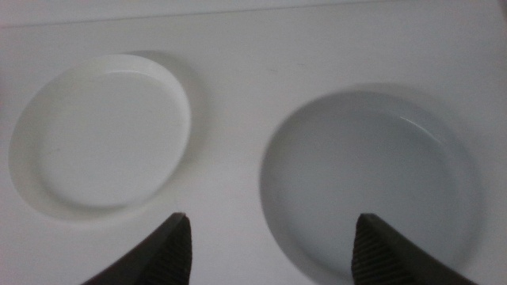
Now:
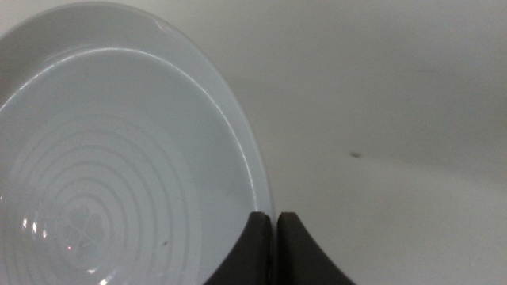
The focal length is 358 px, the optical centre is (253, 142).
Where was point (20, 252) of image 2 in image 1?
out of view
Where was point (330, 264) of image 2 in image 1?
on the gripper
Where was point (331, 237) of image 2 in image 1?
out of view
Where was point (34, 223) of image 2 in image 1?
out of view
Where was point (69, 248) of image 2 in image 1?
out of view
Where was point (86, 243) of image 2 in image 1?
out of view
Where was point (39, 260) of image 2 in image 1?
out of view
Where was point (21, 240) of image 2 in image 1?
out of view
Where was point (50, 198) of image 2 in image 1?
out of view
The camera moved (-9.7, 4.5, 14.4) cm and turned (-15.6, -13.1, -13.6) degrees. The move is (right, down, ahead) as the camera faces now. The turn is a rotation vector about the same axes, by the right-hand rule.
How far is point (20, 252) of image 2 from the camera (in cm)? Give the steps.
In image 1: out of view, so can't triangulate
Depth by eye ≈ 15.5 cm
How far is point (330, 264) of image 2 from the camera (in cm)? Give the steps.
In image 1: it moves with the camera, so can't triangulate
Depth by eye ≈ 8.3 cm
